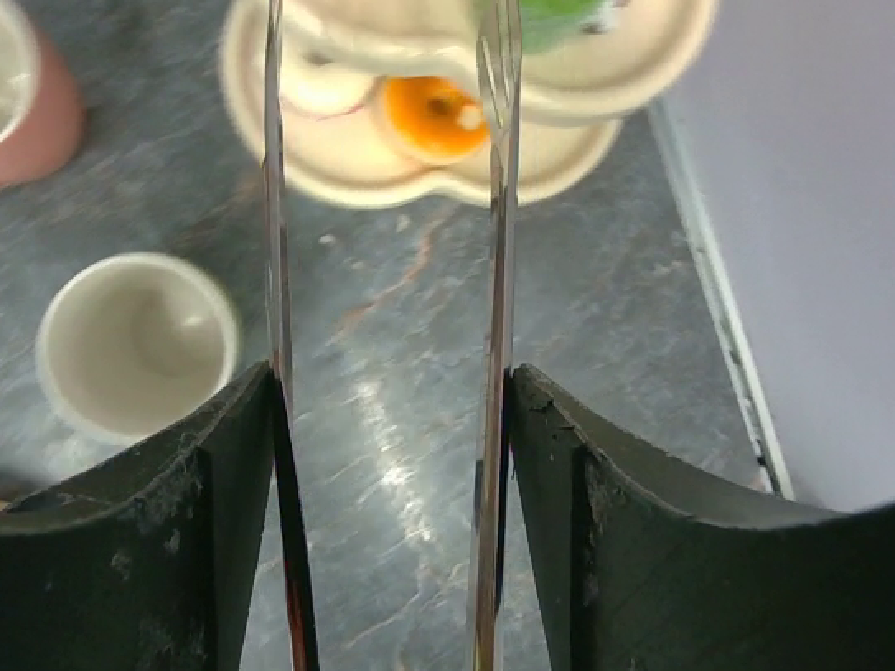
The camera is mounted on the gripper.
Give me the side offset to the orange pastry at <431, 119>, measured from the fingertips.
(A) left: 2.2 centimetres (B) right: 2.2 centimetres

(B)

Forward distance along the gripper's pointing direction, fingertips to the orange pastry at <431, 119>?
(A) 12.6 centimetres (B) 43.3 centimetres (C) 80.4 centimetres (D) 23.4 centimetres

(D)

